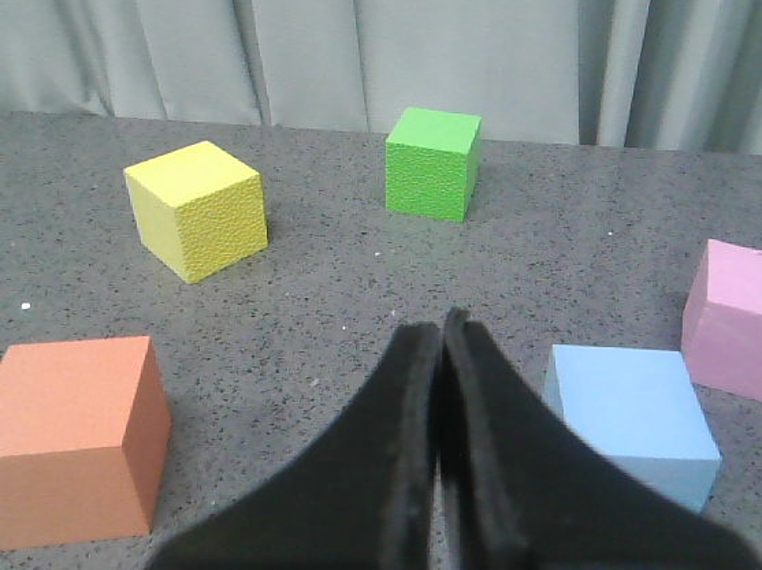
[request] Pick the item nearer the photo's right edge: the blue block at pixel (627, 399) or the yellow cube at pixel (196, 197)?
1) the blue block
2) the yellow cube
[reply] 1) the blue block
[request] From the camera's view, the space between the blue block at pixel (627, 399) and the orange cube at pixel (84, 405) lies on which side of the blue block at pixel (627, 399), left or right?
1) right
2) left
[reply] 2) left
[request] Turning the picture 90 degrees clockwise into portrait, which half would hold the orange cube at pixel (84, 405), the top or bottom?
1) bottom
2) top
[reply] 2) top
